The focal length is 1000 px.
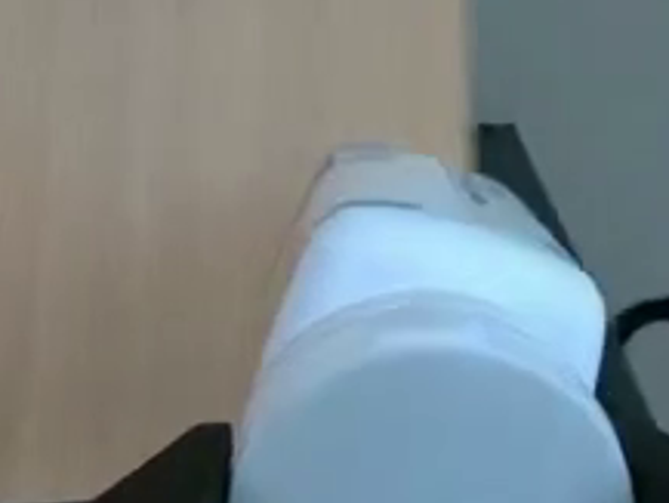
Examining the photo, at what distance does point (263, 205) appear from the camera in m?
0.193

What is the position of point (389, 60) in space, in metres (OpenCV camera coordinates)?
(0.011, -0.038, 0.202)

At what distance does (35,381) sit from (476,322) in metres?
0.109

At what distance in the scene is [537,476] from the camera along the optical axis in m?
0.090

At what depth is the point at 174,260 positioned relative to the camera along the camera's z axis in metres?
0.187

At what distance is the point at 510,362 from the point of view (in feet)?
0.293

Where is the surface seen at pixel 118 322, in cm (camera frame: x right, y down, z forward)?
(-4.0, 1.3, 18.3)

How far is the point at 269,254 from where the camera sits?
19.3 centimetres

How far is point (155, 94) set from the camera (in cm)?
18.6

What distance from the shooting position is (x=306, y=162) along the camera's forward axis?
0.196 metres

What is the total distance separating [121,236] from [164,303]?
0.015 m

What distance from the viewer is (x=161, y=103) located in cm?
18.6

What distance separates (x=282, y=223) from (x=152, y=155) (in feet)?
0.092

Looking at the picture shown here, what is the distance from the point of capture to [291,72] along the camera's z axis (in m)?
0.195

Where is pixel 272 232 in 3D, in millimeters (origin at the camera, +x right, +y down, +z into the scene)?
(-12, -3, 193)
